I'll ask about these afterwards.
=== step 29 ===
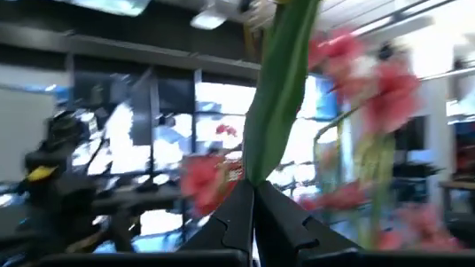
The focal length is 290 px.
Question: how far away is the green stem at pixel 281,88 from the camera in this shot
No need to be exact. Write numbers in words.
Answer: eleven centimetres

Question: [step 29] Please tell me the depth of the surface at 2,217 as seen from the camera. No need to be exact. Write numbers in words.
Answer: one hundred six centimetres

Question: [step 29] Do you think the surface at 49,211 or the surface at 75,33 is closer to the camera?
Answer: the surface at 49,211

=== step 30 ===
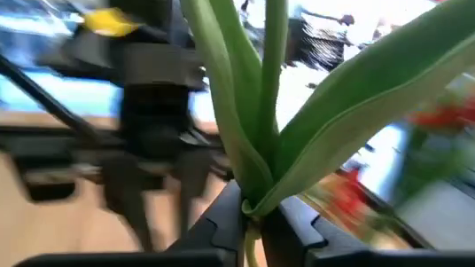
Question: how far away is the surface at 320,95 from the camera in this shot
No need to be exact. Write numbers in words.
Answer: nine centimetres

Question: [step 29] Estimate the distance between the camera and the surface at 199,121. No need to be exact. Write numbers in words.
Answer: three hundred fifty-nine centimetres

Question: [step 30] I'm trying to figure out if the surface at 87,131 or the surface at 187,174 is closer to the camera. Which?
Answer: the surface at 187,174

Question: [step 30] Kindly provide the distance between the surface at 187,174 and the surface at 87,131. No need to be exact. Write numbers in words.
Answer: forty-three centimetres

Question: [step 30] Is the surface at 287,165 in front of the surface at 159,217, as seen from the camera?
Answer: yes

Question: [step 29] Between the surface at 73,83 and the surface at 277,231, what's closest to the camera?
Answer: the surface at 277,231

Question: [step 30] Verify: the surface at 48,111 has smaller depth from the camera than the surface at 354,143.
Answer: no

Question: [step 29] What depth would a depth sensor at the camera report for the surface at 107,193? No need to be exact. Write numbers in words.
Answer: one hundred six centimetres

